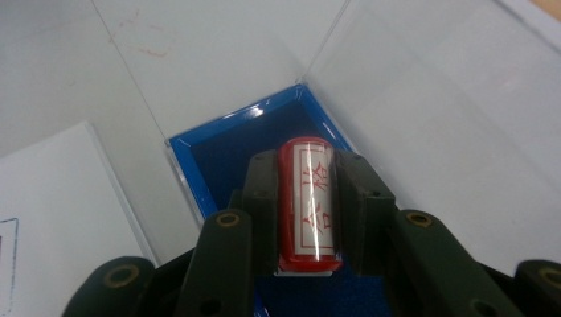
How big is the depth gap between point (413, 13) and point (203, 196)?
(A) 0.050 m
(B) 0.083 m
B
How far away does point (20, 211) sit from the point where this was shot?
(A) 0.144 m
(B) 0.067 m
(C) 0.031 m
(D) 0.309 m
A
Estimate depth: point (221, 141).
(A) 0.020 m
(B) 0.152 m
(C) 0.040 m
(D) 0.078 m
B
Depth of point (189, 231) from the viewer?
(A) 0.147 m
(B) 0.098 m
(C) 0.065 m
A
